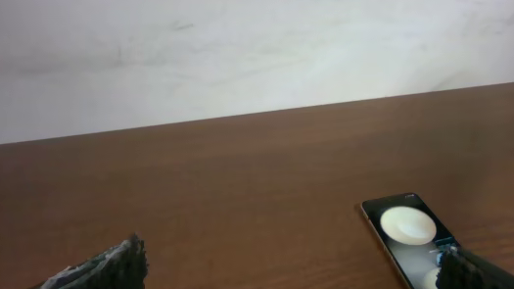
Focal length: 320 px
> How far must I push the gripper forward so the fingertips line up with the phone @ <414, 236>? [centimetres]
17.9 centimetres or so.
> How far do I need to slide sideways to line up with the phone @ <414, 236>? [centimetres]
Probably 11.7 centimetres to the right.
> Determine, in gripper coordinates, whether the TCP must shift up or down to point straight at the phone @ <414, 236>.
Go down.
